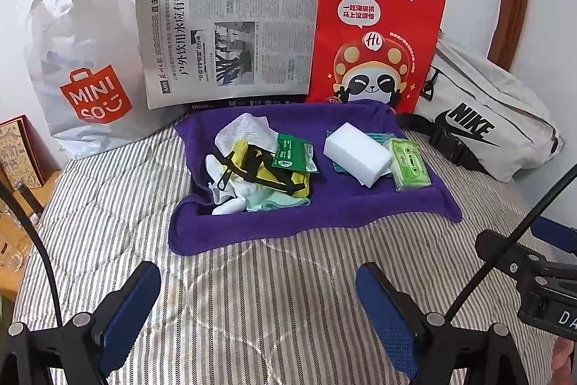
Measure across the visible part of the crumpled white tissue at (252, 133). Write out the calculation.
True span ~ 8.9 cm
Edge pixels: (216, 135), (277, 132)
Span in the image = sqrt((277 - 216)**2 + (135 - 132)**2) = 61 px
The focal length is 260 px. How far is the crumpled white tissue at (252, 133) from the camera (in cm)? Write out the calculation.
Distance = focal length * true span / span in the image = 260 * 8.9 / 61 = 37.9 cm
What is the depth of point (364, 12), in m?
0.317
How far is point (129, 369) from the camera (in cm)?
18.9
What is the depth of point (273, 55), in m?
0.370
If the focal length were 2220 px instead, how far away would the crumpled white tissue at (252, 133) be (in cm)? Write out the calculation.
Distance = focal length * true span / span in the image = 2220 * 8.9 / 61 = 323.9 cm
